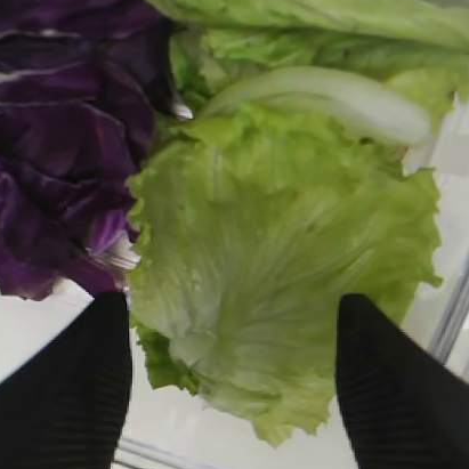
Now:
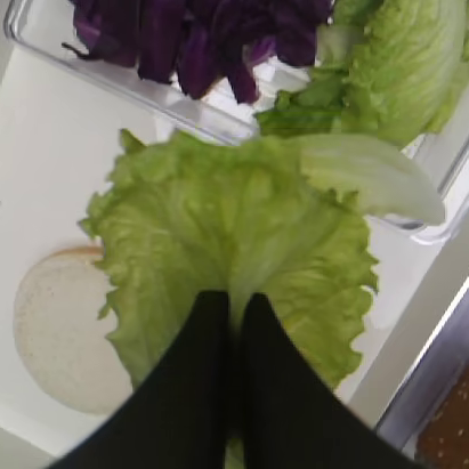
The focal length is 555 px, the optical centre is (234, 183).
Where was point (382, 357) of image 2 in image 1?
out of view
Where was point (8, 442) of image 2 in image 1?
out of view
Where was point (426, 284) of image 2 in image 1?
out of view
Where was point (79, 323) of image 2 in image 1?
out of view
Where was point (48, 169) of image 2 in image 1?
out of view
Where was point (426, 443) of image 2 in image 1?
out of view
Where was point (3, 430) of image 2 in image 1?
out of view
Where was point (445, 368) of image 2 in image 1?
out of view
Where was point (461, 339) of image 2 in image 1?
out of view
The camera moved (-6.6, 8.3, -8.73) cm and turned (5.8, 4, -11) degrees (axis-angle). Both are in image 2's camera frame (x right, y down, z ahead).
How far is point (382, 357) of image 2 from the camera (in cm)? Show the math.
Match in image 1: out of view, so can't triangulate
Estimated depth ≈ 28.0 cm
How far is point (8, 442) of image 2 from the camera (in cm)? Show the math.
Match in image 1: out of view, so can't triangulate
Estimated depth ≈ 31.9 cm
